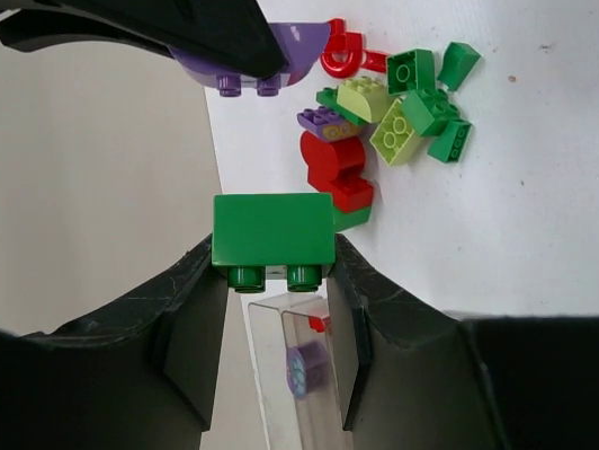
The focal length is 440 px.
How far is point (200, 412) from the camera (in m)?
0.10
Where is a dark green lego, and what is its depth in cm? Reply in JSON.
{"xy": [274, 234], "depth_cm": 11.2}
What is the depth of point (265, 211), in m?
0.11
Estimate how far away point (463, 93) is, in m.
0.33
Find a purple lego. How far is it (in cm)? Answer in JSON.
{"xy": [300, 44], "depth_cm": 17.0}
